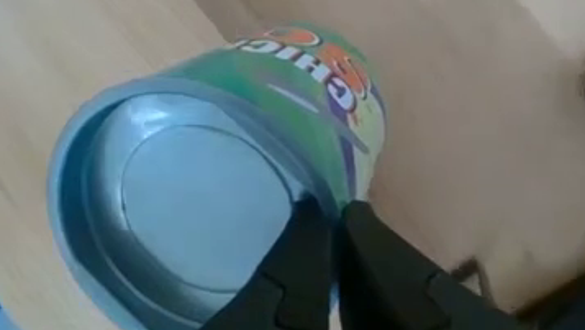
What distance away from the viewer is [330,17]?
1.201ft

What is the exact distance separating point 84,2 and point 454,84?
23.7 centimetres

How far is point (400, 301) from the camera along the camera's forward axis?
0.222 feet

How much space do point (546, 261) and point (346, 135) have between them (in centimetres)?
30.8

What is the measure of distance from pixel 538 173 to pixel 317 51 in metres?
0.27

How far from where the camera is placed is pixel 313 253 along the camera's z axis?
78 mm

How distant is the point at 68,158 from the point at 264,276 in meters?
0.07

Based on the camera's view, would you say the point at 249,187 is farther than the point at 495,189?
No

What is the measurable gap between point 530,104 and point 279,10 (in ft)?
0.60

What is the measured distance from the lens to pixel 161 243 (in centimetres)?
12.6

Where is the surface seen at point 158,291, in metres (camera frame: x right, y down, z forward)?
(-0.032, 0.030, 0.129)

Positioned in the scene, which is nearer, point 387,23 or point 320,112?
point 320,112

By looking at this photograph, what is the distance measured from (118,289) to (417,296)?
8.4cm

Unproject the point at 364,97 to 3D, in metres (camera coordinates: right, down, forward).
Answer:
(0.020, -0.018, 0.144)

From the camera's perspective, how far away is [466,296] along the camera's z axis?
67 mm

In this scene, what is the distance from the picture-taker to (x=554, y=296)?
369mm

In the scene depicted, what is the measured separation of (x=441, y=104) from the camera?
14.27 inches

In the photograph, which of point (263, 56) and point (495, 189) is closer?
point (263, 56)

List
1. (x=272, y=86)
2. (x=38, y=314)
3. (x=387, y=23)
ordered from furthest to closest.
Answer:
(x=387, y=23), (x=38, y=314), (x=272, y=86)

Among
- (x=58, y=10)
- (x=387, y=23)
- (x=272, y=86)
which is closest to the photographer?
(x=272, y=86)

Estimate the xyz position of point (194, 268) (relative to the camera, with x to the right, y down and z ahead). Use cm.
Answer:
(-2.3, 2.4, 12.6)

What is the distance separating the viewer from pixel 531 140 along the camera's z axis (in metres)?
0.35

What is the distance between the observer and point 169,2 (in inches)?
9.37
